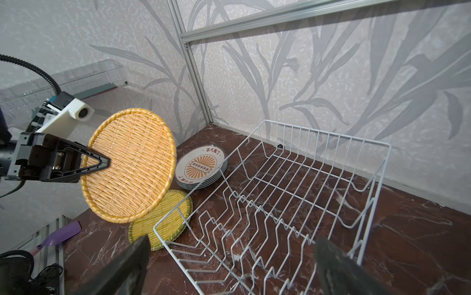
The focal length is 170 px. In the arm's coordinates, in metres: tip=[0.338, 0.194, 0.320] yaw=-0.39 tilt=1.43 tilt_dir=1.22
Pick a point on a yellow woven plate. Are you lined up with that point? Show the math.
Yellow woven plate: pixel (170, 228)
Going straight down, the gripper lands: below the picture
Error right in the picture ~ -0.236 m
Error up in the picture ~ 0.203 m
Picture right, in the arm's axes = (cos(yaw), sin(yaw)) = (cos(-0.39), sin(-0.39)) = (0.925, -0.380)
Picture up, in the arm's axes = (-sin(yaw), cos(yaw)) = (0.380, 0.925)
Move = error right * picture right + error up * picture up = -0.236 * (0.925, -0.380) + 0.203 * (0.380, 0.925) = (-0.141, 0.277) m
Goal = tip + move = (0.338, 0.194) + (-0.141, 0.277) = (0.197, 0.471) m
Distance to move = sqrt((-0.141)**2 + 0.277**2) = 0.311 m
Lined up (within 0.02 m)? 0.311 >= 0.02, so no
